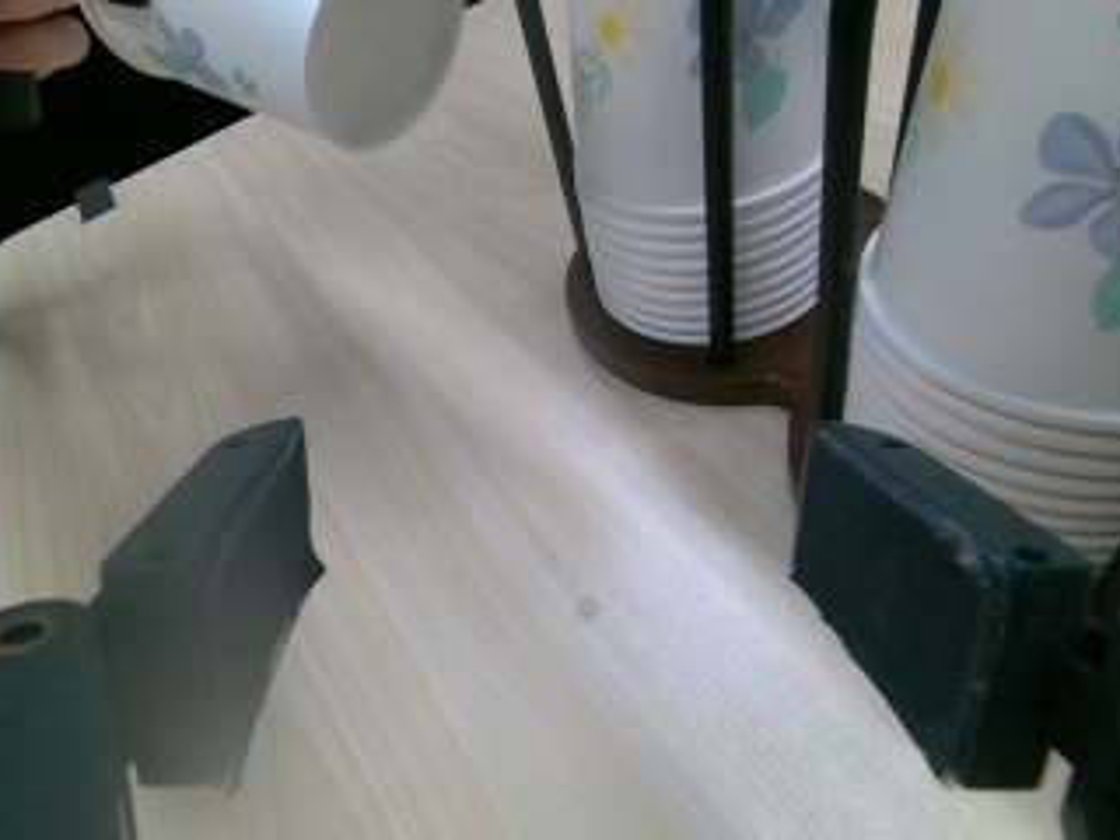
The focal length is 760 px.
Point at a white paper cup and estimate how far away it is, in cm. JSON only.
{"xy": [334, 64], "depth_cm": 17.1}
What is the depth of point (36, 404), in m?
0.316
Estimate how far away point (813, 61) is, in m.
0.173
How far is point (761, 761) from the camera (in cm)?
15.5
